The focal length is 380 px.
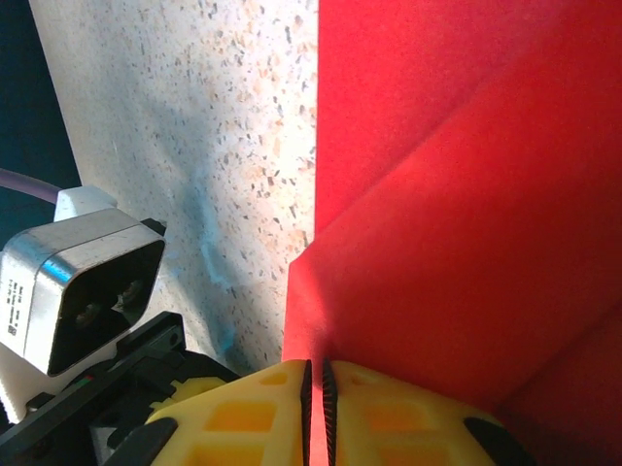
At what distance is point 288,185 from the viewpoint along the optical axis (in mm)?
103

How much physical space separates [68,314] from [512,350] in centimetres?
11.0

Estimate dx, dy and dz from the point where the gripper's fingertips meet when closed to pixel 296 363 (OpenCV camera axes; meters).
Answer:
(-0.005, -0.006, -0.008)

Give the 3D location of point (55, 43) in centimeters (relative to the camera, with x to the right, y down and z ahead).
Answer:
(-26.7, -20.2, 39.2)

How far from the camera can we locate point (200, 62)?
126 millimetres

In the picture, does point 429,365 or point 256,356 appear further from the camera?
point 256,356

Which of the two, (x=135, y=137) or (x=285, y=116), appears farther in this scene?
(x=135, y=137)

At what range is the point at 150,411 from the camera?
0.438 feet

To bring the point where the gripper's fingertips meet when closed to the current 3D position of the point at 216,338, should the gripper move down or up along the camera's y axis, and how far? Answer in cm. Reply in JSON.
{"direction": "down", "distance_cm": 1.9}

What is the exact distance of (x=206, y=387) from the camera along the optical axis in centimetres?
14.9

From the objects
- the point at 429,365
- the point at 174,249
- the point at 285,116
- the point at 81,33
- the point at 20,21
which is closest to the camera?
the point at 429,365

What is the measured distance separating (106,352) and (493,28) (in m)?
0.174

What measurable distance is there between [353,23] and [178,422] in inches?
2.95

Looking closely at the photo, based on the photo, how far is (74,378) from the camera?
0.148m

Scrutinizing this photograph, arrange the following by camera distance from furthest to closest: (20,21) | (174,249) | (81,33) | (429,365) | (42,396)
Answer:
(20,21), (81,33), (174,249), (42,396), (429,365)

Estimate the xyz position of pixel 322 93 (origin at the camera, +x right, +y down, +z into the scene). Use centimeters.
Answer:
(0.2, -3.0, 7.9)

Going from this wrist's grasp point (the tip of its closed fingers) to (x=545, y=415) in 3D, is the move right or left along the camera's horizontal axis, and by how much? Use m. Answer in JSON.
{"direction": "right", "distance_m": 0.033}

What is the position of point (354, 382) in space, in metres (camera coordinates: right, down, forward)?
(0.008, 0.029, 0.075)

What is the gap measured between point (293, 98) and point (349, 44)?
23 mm

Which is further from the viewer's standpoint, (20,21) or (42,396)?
(20,21)

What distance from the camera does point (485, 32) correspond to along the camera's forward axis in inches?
1.95

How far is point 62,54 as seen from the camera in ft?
1.238

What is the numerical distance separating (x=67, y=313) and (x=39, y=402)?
5.2 centimetres

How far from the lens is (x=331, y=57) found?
74 millimetres

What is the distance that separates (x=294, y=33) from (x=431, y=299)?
6.4 centimetres

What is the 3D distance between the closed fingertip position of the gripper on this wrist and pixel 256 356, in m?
0.074

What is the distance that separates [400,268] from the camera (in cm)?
6.5
